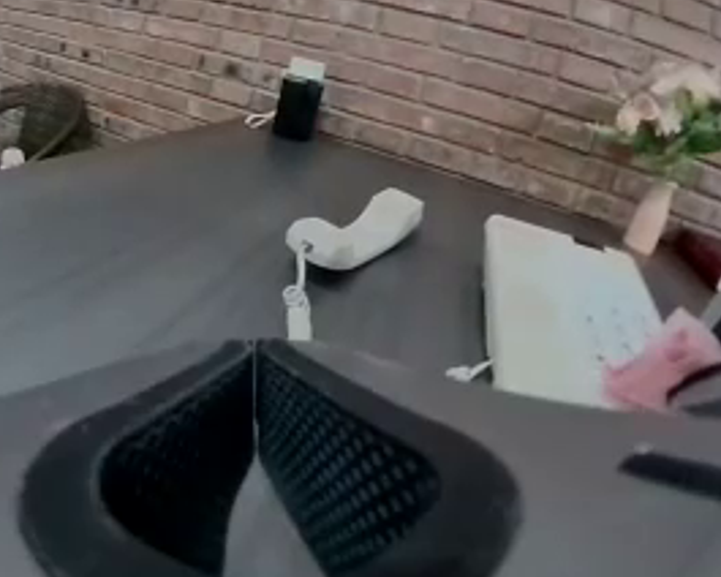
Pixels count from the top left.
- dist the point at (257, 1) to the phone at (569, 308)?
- 83.7cm
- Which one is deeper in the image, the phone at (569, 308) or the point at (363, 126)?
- the point at (363, 126)
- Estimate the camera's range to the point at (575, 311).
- 34.0cm
